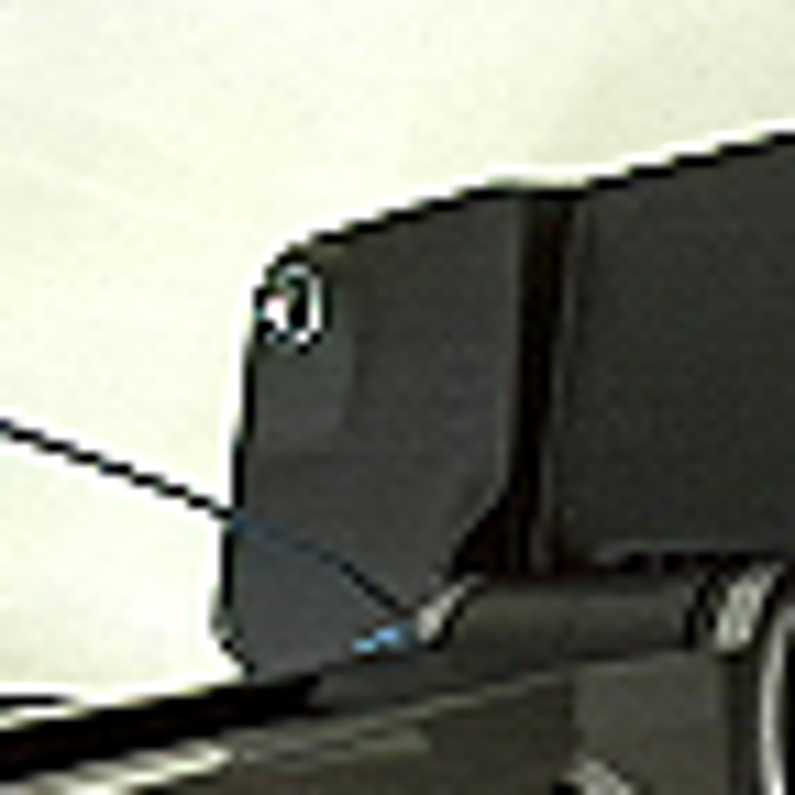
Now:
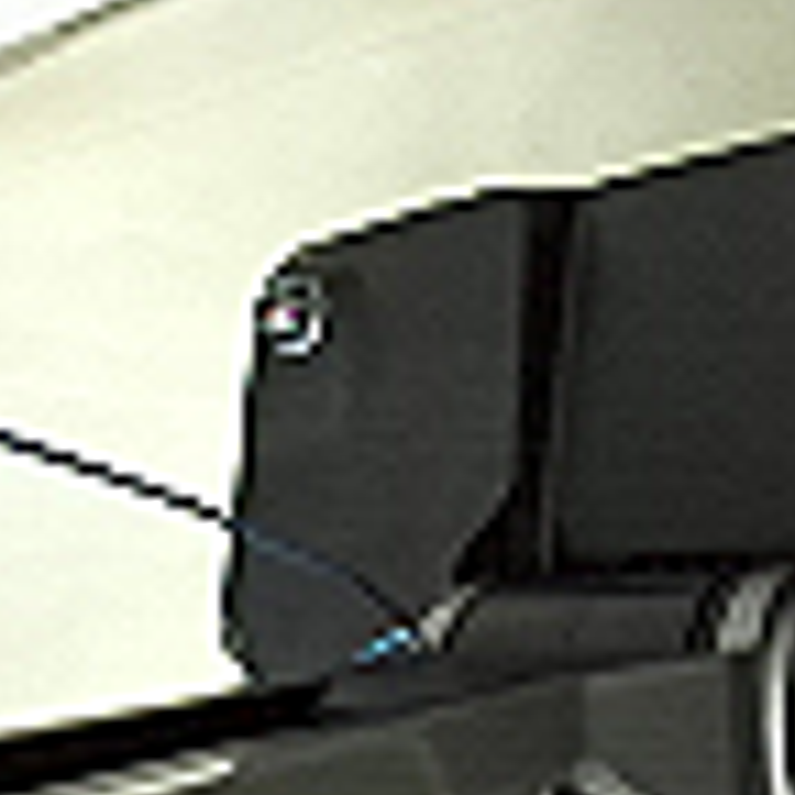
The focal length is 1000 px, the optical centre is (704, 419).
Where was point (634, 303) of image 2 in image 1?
[632, 299]
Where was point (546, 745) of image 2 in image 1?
[541, 741]
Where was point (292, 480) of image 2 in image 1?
[287, 472]
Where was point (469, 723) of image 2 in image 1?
[467, 726]
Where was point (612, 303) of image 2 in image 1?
[610, 299]
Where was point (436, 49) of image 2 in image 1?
[432, 40]
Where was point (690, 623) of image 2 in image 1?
[687, 623]
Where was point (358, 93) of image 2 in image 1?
[355, 84]
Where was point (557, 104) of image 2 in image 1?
[555, 97]
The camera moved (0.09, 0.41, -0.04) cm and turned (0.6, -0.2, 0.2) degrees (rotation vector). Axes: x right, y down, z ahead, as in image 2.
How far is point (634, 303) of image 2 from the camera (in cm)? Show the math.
Same point in image 1: (632, 299)
Lens distortion: small
Without the rotation = (632, 299) rotated by (-0.6, 0.2, -0.2) degrees = (635, 310)
Parallax in y = 310 − 303 = 7 px, too small to triangulate
Estimated depth ≈ 57.7 cm
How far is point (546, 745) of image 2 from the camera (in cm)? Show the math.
Same point in image 1: (541, 741)
Lens distortion: small
Without the rotation = (541, 741) rotated by (-0.6, 0.2, -0.2) degrees = (545, 753)
Parallax in y = 753 − 745 = 8 px, too small to triangulate
Estimated depth ≈ 29.9 cm
